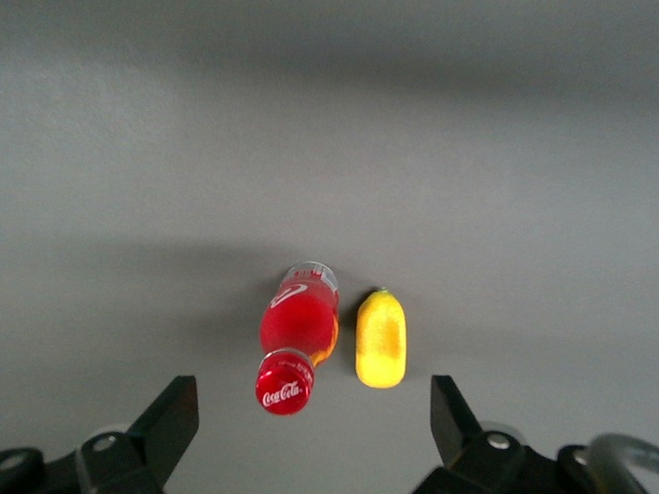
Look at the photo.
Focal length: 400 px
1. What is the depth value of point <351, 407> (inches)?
15.1 inches.
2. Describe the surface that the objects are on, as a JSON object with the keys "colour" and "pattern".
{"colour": "grey", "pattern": "plain"}
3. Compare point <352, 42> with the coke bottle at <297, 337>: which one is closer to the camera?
The coke bottle at <297, 337>.
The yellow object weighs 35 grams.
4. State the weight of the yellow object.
The yellow object weighs 35 grams.
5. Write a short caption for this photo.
A red Coca-Cola bottle and a yellow object lie side by side on a plain grey surface.
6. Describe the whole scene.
A small red bottle with a white Coca-Cola logo on its cap lies next to a rounded, elongated yellow object on a smooth grey surface. Dark gripper fingers reach in from the bottom left and bottom right corners. Soft shadows fall across the otherwise empty background.
